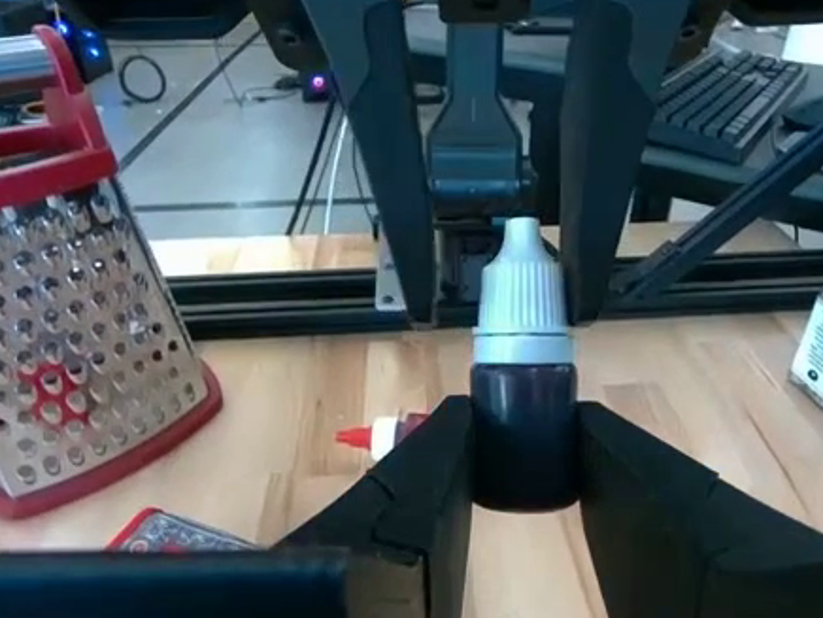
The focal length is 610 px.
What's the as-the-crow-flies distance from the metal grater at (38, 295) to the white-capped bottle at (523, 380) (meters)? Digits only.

0.324

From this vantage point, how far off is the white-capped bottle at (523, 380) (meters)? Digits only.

0.097

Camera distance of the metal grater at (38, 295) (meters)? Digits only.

0.319

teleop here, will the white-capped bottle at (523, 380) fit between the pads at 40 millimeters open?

yep

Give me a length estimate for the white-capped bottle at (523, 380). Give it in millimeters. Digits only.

50

